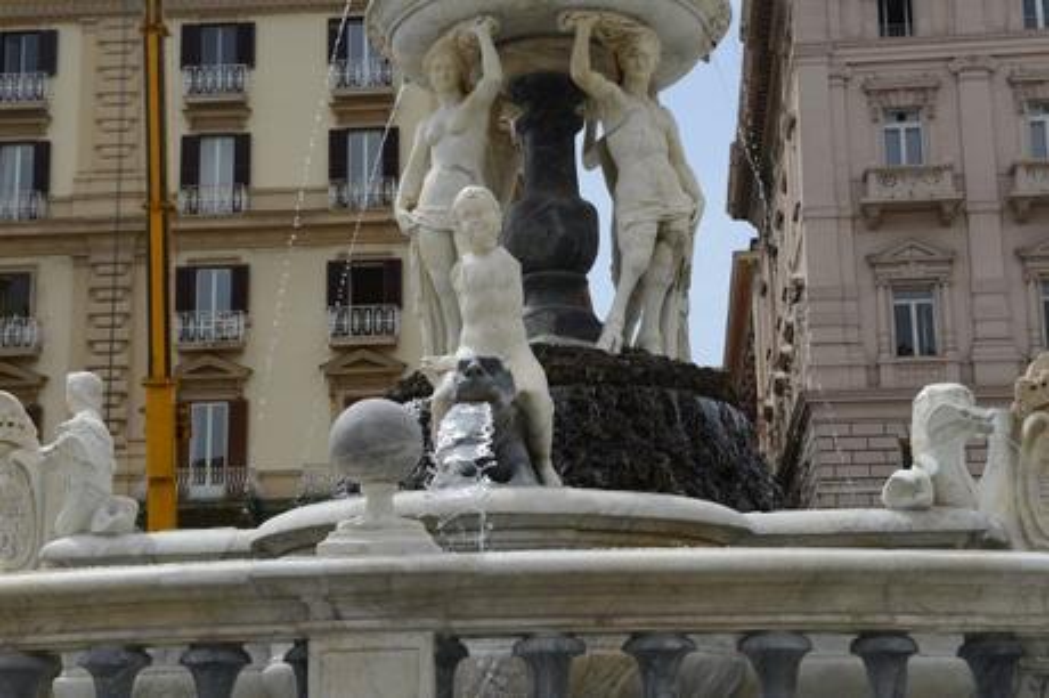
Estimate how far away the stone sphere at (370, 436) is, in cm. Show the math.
Edge pixels: (328, 441), (423, 441)
Actual size ~ 32.9 cm
Apparent size = 423 - 328 = 95 px
Focal length ~ 1930 px
Depth = focal length * actual size / apparent size = 1930 * 32.9 / 95 = 668.4 cm
